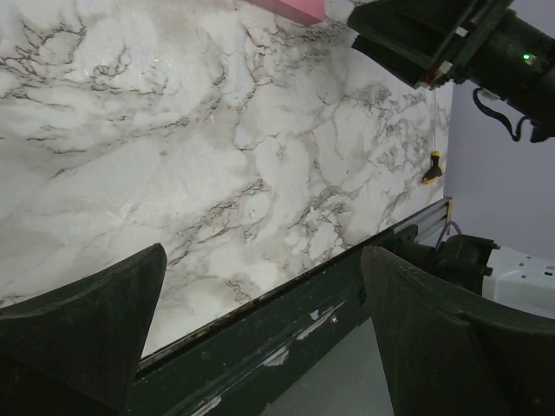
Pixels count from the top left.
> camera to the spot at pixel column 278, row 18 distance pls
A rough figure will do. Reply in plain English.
31 cm, roughly.
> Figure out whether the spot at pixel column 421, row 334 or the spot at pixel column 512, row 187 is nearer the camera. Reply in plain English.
It looks like the spot at pixel column 421, row 334 is nearer.
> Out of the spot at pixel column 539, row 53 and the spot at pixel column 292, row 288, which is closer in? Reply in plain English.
The spot at pixel column 539, row 53.
